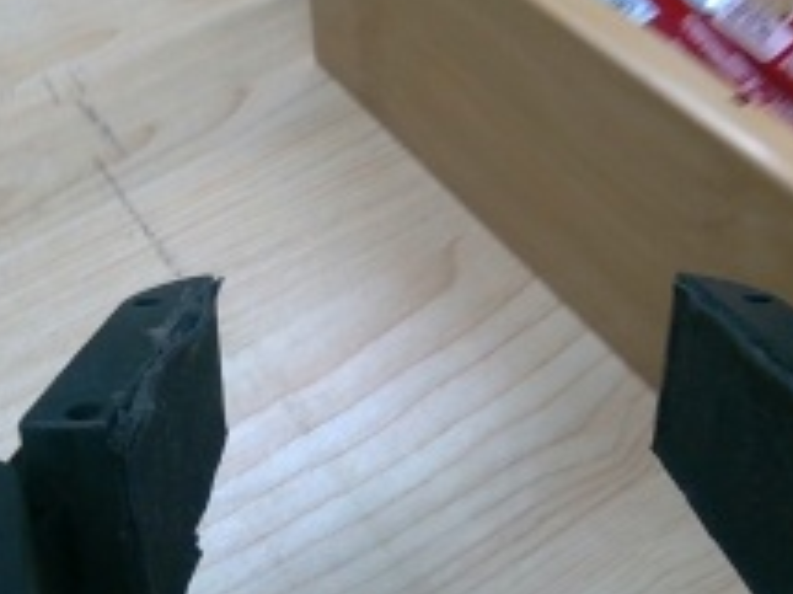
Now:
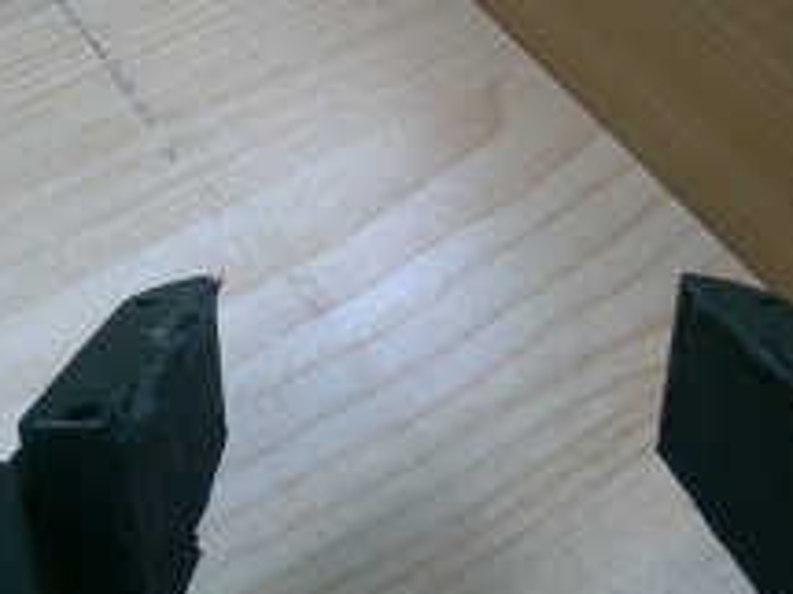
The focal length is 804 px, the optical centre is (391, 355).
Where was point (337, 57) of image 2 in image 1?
[328, 229]
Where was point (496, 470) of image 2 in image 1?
[440, 549]
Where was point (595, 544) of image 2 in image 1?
out of view
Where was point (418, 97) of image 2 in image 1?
[390, 258]
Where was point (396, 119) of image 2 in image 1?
[372, 277]
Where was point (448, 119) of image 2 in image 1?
[412, 275]
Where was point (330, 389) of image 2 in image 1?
[314, 488]
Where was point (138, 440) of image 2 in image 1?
on the gripper
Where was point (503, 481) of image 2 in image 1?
[445, 557]
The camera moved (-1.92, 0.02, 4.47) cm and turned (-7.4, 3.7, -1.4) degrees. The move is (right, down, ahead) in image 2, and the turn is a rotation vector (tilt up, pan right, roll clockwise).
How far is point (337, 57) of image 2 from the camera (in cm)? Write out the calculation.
Match in image 1: (328, 229)
Lens distortion: small
With the camera's turn undone = (328, 229) rotated by (7.4, -3.7, 1.4) degrees = (277, 116)
Shift in x = 277 - 337 = -60 px
Pixels from centre = 277 - 391 = -114 px
Depth = (focal length * move right - pixels from centre * move ahead) / shift = (804 * (-1.92) - (-114) * 4.47) / (-60) = (-1543.68 - (-509.58)) / (-60) = -1034.1 / (-60) = 17.2 cm
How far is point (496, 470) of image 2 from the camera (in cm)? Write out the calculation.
Match in image 1: (440, 549)
Lens distortion: small
With the camera's turn undone = (440, 549) rotated by (7.4, -3.7, 1.4) degrees = (384, 442)
Shift in x = 384 - 496 = -112 px
Pixels from centre = 384 - 391 = -7 px
Depth = (focal length * move right - pixels from centre * move ahead) / shift = (804 * (-1.92) - (-7) * 4.47) / (-112) = (-1543.68 - (-31.29)) / (-112) = -1512.39 / (-112) = 13.5 cm
